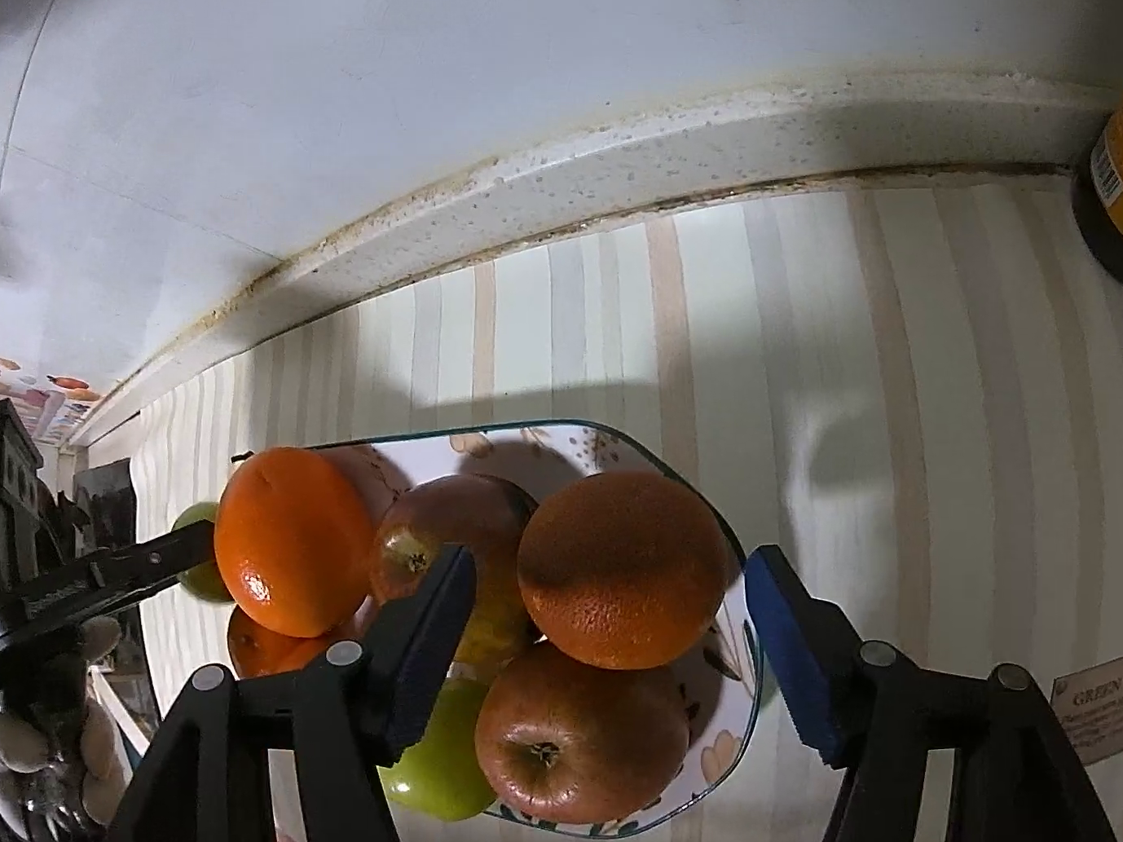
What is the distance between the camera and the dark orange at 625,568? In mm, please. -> Looks like 109 millimeters.
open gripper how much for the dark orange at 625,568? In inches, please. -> Approximately 2.0 inches.
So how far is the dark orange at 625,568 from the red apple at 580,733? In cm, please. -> About 4.7 centimeters, straight-line.
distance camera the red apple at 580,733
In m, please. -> Roughly 0.109 meters.
